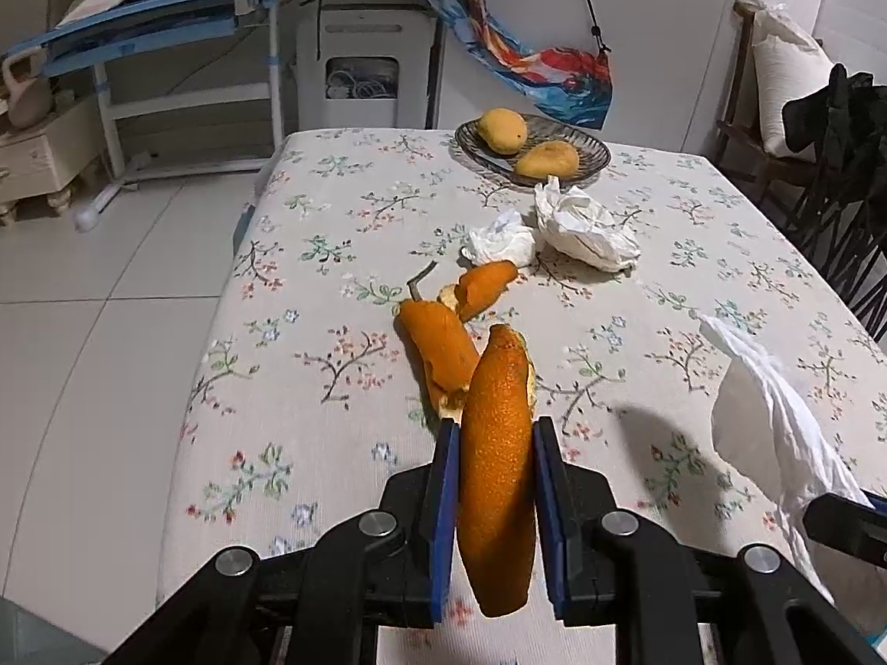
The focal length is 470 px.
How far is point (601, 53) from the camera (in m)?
1.101
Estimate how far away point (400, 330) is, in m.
0.259
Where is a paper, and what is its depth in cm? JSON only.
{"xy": [575, 222], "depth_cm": 29.2}
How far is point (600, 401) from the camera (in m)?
0.242
